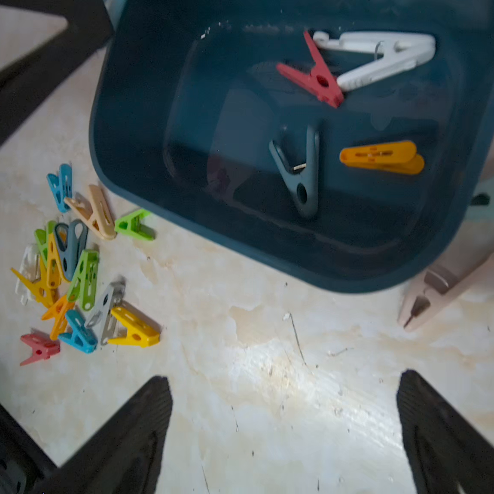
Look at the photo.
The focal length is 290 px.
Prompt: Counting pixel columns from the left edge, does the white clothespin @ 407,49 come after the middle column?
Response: Yes.

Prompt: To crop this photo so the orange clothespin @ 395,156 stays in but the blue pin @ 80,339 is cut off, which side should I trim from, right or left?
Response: Left.

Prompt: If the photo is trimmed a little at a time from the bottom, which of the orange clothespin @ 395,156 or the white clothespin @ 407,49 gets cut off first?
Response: The orange clothespin.

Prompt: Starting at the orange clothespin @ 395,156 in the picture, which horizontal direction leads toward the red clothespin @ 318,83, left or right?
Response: Left.

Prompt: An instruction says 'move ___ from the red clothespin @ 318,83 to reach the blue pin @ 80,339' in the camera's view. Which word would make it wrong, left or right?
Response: Right.

